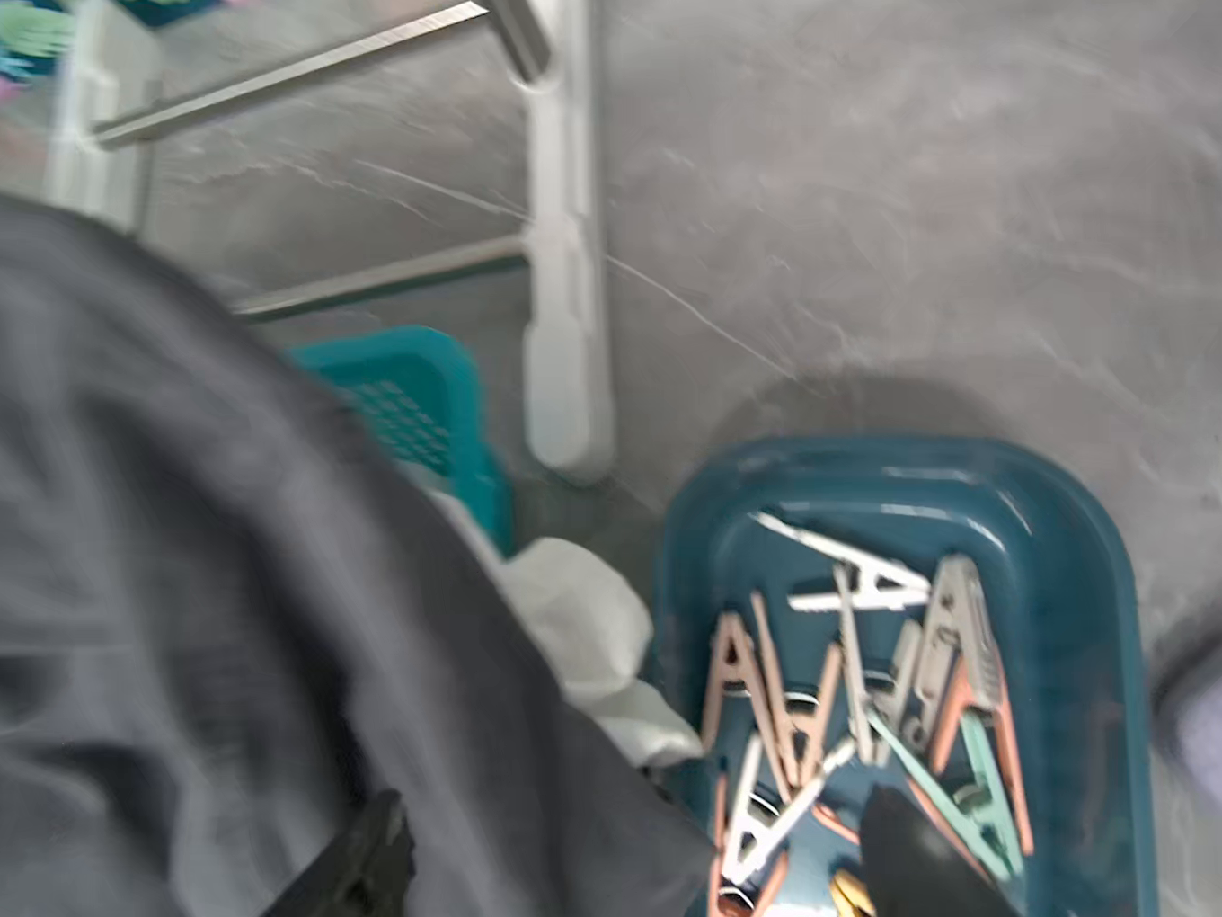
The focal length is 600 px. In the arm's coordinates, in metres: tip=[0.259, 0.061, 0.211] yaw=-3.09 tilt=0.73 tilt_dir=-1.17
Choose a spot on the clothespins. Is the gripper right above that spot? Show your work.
Clothespins: at (850, 700)
Where the gripper would land: (749, 693)
Error right in the image ≈ 0.043 m
Error up in the image ≈ -0.001 m
Image right, in the arm's axes = (cos(yaw), sin(yaw)) = (cos(-3.09), sin(-3.09)) = (-0.999, -0.052)
Image up, in the arm's axes = (-sin(yaw), cos(yaw)) = (0.052, -0.999)
Move = error right * image right + error up * image up = 0.043 * (-0.999, -0.052) + (-0.001) * (0.052, -0.999) = (-0.043, -0.001) m
Goal = tip + move = (0.259, 0.061) + (-0.043, -0.001) = (0.216, 0.060) m
Distance to move = sqrt((-0.043)^2 + (-0.001)^2) = 0.043 m
Lined up (within 0.02 m)? 0.043 >= 0.02, so no
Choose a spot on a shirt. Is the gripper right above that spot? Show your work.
Shirt: at (57, 513)
Where the gripper would land: (749, 693)
Error right in the image ≈ -0.121 m
Error up in the image ≈ 0.049 m
Image right, in the arm's axes = (cos(yaw), sin(yaw)) = (cos(-3.09), sin(-3.09)) = (-0.999, -0.052)
Image up, in the arm's axes = (-sin(yaw), cos(yaw)) = (0.052, -0.999)
Move = error right * image right + error up * image up = -0.121 * (-0.999, -0.052) + 0.049 * (0.052, -0.999) = (0.123, -0.043) m
Goal = tip + move = (0.259, 0.061) + (0.123, -0.043) = (0.382, 0.018) m
Distance to move = sqrt(0.123^2 + (-0.043)^2) = 0.130 m
Lined up (within 0.02 m)? 0.130 >= 0.02, so no
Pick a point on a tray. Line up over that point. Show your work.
Tray: at (1075, 552)
Where the gripper would land: (749, 693)
Error right in the image ≈ 0.122 m
Error up in the image ≈ 0.053 m
Image right, in the arm's axes = (cos(yaw), sin(yaw)) = (cos(-3.09), sin(-3.09)) = (-0.999, -0.052)
Image up, in the arm's axes = (-sin(yaw), cos(yaw)) = (0.052, -0.999)
Move = error right * image right + error up * image up = 0.122 * (-0.999, -0.052) + 0.053 * (0.052, -0.999) = (-0.119, -0.059) m
Goal = tip + move = (0.259, 0.061) + (-0.119, -0.059) = (0.140, 0.002) m
Distance to move = sqrt((-0.119)^2 + (-0.059)^2) = 0.133 m
Lined up before moving (within 0.02 m)? 0.133 >= 0.02, so no
